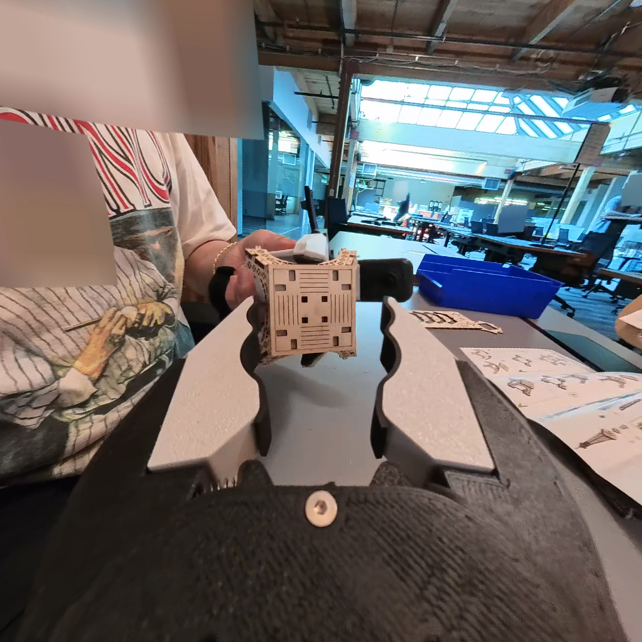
What distance separates point 617,498 from the camera? roughly 0.24 m
Does point 488,8 or point 128,219 sit farther from the camera? point 488,8
Give the 3D distance separating point 599,390 and point 488,8. roughly 5.19 m
